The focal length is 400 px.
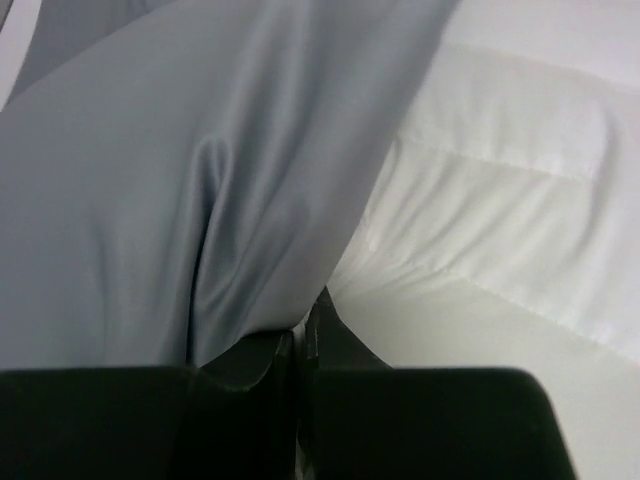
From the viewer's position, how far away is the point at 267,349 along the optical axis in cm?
8.7

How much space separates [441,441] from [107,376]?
0.028 m

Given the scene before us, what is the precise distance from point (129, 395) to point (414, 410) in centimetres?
2.3

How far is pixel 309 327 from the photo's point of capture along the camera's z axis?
0.101 meters

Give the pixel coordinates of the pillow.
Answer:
(500, 199)

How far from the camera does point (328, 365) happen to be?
0.077 meters

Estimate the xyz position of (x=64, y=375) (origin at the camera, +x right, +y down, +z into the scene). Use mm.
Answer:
(-22, 12, 34)

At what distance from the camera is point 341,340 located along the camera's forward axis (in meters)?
0.092

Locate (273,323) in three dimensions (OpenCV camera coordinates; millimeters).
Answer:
(-13, 21, 104)

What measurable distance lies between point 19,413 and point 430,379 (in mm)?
34

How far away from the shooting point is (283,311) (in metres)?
0.114

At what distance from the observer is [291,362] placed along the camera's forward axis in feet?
0.263

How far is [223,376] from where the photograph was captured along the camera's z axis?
2.76 inches

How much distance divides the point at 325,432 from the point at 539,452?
0.053ft

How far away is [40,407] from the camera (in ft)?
0.105
